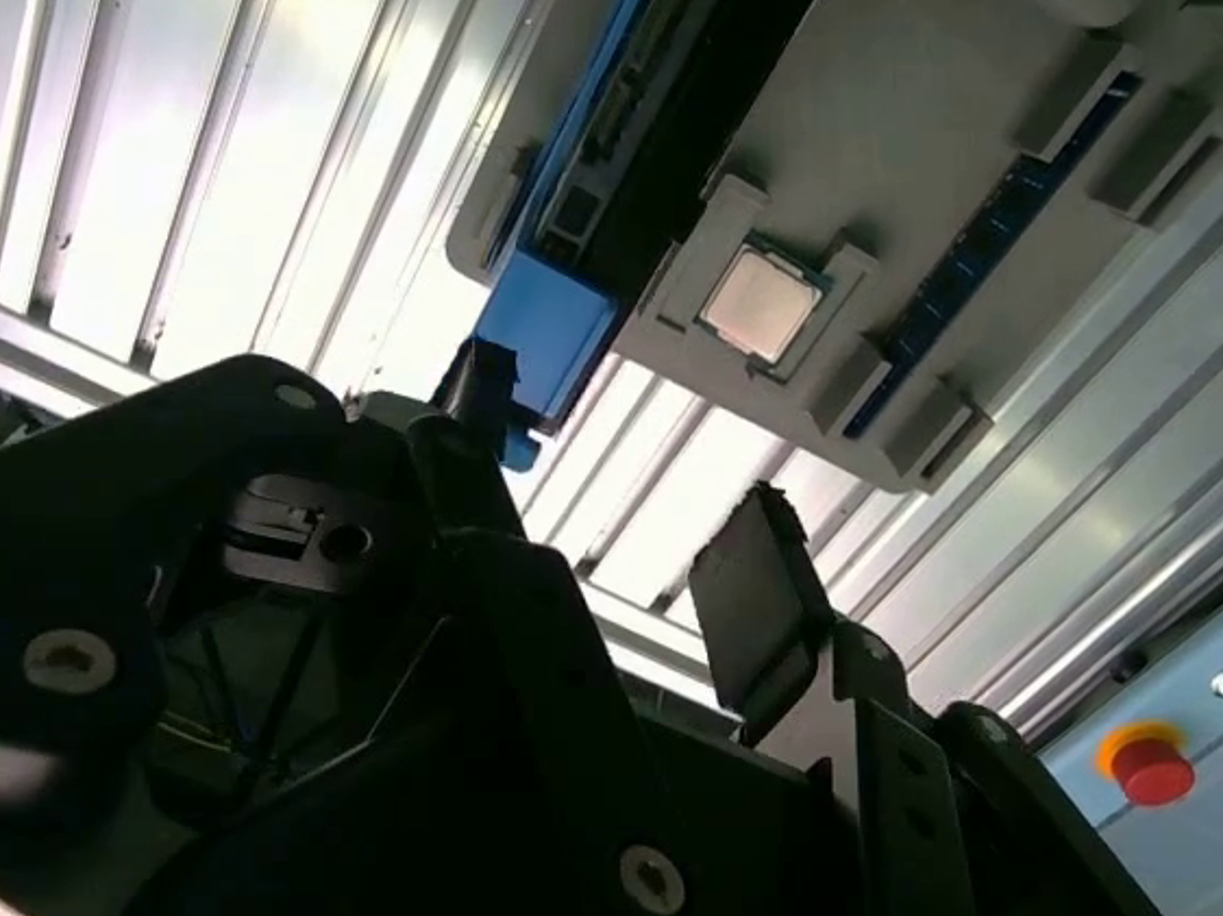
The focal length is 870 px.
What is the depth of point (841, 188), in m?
0.29
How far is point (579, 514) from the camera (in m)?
0.37
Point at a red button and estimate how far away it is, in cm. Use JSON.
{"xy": [1156, 775], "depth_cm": 36.6}
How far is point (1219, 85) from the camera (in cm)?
25.9
